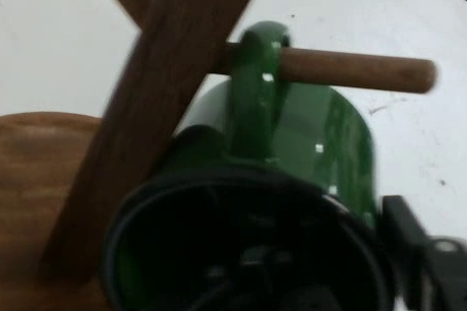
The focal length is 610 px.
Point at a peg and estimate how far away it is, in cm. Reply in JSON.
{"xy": [352, 70], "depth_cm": 16.9}
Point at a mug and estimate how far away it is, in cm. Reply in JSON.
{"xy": [306, 146], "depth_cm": 18.1}
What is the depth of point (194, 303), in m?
0.132
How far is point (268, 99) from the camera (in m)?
0.169
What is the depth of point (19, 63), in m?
0.322
